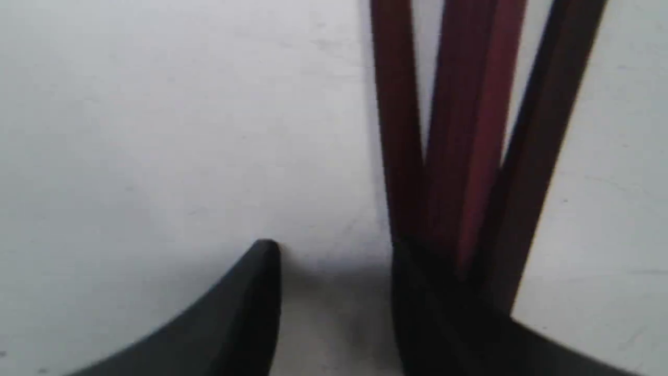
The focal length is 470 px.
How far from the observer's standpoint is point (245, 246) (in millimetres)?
121

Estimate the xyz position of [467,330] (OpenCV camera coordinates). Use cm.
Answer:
(2.2, 2.7, 7.4)

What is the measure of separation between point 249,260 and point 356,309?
0.043m

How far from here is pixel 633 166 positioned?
0.458ft

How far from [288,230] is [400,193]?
31 mm

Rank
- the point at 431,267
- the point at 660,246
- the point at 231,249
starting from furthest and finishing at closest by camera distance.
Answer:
1. the point at 660,246
2. the point at 231,249
3. the point at 431,267

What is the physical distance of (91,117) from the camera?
0.108 m

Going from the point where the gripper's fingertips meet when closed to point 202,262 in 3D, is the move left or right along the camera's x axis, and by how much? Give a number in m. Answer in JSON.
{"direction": "left", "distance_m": 0.034}

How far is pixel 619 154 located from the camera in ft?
0.453

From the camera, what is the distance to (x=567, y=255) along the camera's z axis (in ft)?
0.464

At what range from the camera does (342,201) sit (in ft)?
0.408

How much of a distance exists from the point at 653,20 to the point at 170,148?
0.134 m

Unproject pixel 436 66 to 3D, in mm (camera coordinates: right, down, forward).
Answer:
(28, -24, 121)

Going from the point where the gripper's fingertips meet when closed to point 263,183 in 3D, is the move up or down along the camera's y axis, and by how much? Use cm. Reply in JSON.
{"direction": "up", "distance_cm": 2.4}

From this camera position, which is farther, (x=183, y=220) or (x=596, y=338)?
(x=596, y=338)

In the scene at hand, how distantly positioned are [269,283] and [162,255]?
1.32 inches

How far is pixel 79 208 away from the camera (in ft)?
0.366

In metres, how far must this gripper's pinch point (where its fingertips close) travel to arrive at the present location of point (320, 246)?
0.008

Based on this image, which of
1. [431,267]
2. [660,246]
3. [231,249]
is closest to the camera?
[431,267]

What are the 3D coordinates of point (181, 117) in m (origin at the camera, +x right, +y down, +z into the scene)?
(-0.035, -0.010, 0.112)

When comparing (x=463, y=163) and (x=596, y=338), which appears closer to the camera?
(x=463, y=163)

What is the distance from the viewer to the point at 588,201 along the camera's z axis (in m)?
0.139

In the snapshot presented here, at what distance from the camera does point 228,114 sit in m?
0.114

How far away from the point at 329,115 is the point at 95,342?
8.2 cm

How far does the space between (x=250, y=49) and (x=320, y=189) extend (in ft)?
0.128

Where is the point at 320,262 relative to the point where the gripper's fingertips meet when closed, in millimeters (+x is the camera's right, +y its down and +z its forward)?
(-4, -2, 5)
